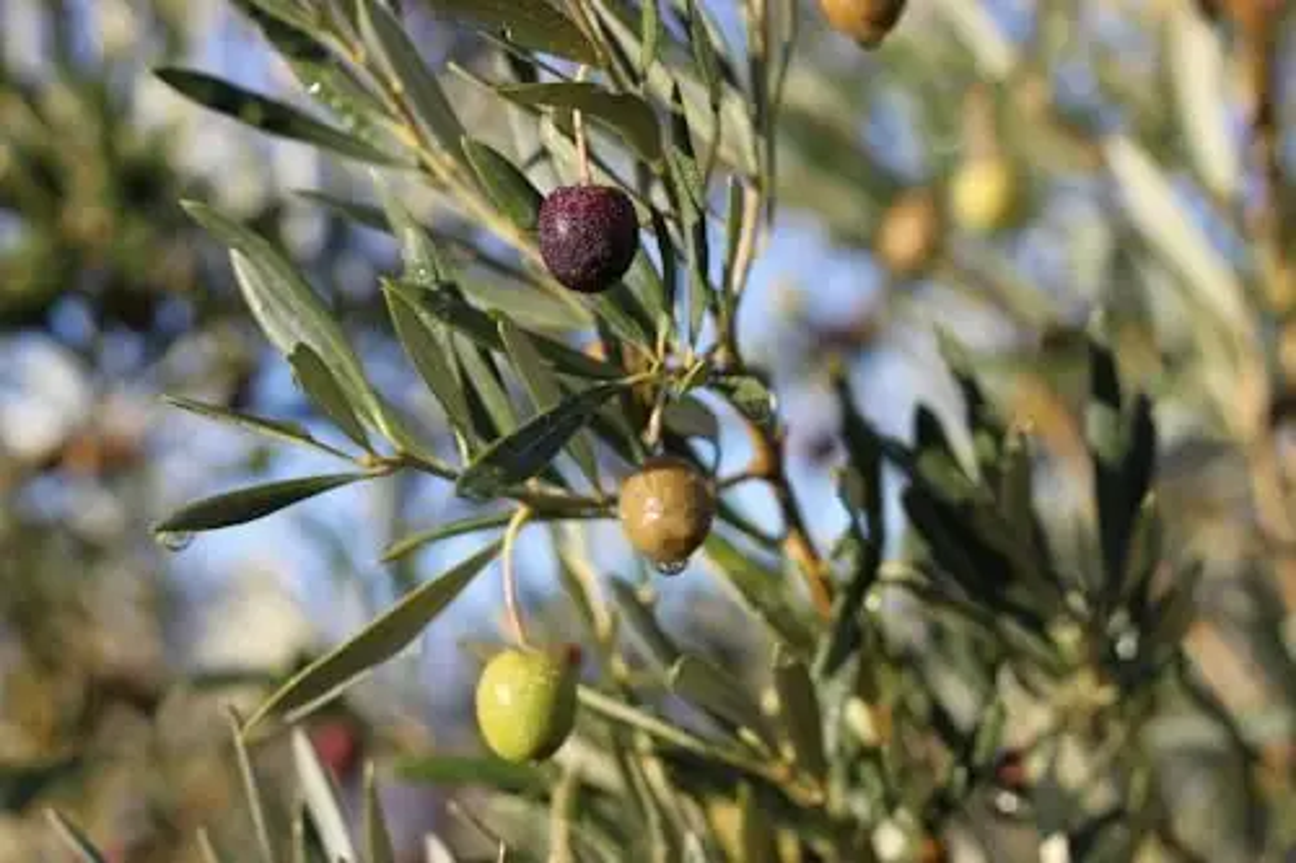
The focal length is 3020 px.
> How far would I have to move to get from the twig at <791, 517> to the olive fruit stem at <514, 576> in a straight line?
They're about 4.6 centimetres apart.
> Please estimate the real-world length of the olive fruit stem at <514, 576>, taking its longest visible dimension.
2.1 centimetres, roughly.
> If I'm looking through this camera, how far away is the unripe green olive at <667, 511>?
About 44.2 centimetres from the camera.
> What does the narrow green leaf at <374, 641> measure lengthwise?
I'd guess 4.8 centimetres.
